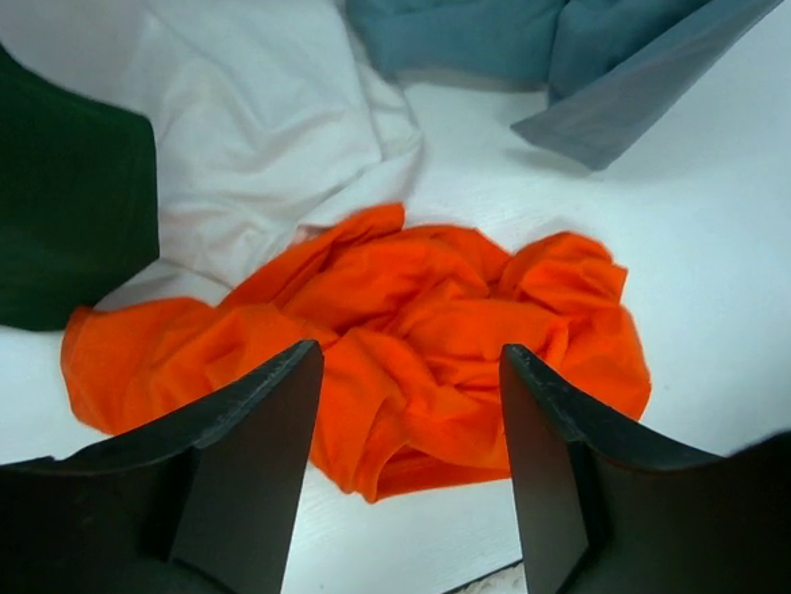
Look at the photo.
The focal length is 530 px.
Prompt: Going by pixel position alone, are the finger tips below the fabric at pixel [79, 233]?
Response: Yes.

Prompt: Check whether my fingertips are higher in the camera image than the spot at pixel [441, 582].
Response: Yes.

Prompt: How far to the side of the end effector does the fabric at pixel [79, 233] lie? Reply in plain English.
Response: It's 6.8in to the left.

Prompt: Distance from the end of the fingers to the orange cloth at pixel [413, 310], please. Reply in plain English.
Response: Close to 8.2in.

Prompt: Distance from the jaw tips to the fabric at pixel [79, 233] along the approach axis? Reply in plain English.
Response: Around 4.3in forward.

